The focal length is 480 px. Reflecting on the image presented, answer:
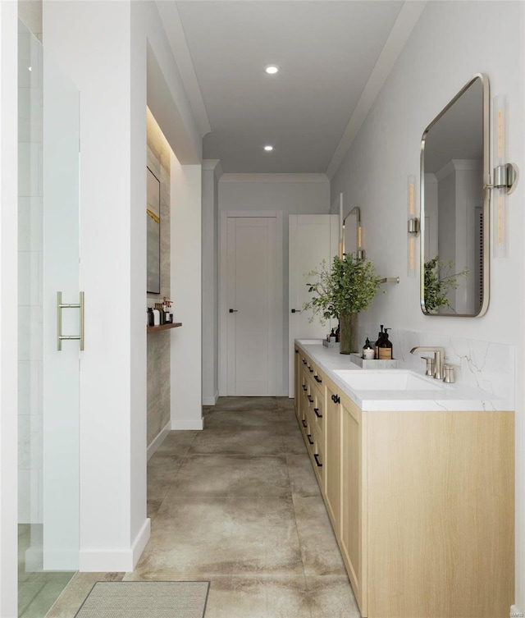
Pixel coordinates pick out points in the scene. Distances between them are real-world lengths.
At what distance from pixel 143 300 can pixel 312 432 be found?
1.58 m

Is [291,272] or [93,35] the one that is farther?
[291,272]

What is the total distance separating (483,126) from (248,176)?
4559 millimetres

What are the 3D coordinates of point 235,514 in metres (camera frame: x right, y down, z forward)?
(-0.15, 1.12, 2.63)

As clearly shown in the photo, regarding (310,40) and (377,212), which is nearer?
(310,40)

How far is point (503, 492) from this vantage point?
1.64m

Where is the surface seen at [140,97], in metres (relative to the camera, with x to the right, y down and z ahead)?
(-0.58, -1.01, 2.29)

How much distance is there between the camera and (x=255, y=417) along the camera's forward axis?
16.5 feet

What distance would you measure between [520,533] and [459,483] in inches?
10.3

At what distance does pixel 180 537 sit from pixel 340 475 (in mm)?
874

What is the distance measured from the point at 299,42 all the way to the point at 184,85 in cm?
100

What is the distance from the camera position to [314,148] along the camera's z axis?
510 centimetres

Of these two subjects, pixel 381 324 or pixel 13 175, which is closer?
pixel 13 175

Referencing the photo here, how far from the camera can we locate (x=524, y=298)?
159 cm

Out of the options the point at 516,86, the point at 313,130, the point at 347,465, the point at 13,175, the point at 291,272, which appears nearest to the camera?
the point at 13,175

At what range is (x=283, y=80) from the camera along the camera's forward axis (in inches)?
140

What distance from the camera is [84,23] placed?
2080 mm

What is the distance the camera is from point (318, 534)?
7.82 ft

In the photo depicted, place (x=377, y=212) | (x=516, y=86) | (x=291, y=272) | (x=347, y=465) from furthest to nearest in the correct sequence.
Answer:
1. (x=291, y=272)
2. (x=377, y=212)
3. (x=347, y=465)
4. (x=516, y=86)

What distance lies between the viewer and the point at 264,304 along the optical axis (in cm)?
623

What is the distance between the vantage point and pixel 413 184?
278cm

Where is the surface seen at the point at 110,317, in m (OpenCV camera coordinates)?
(-0.66, 0.04, 2.07)

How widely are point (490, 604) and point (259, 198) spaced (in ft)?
17.4
